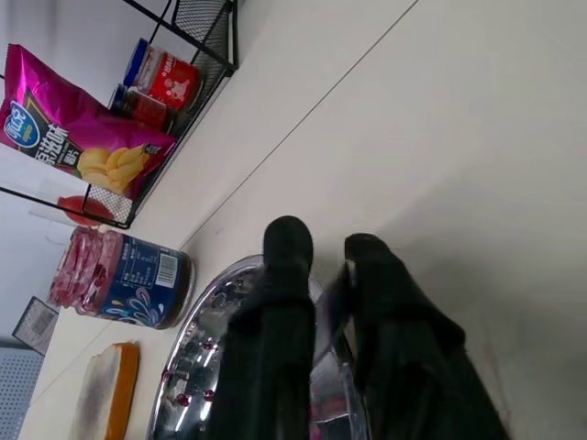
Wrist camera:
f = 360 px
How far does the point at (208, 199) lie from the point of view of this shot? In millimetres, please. 296
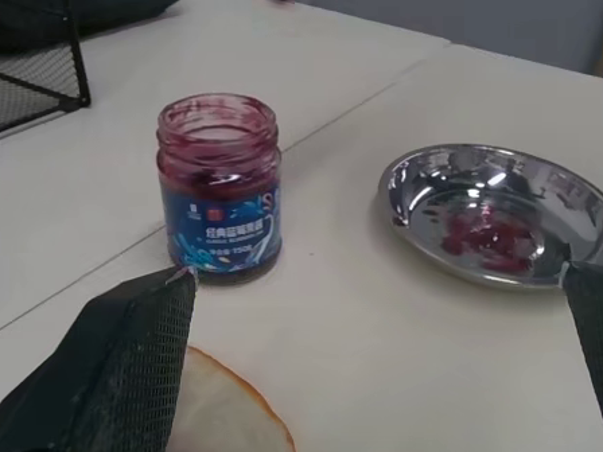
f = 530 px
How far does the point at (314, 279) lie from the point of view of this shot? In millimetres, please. 273
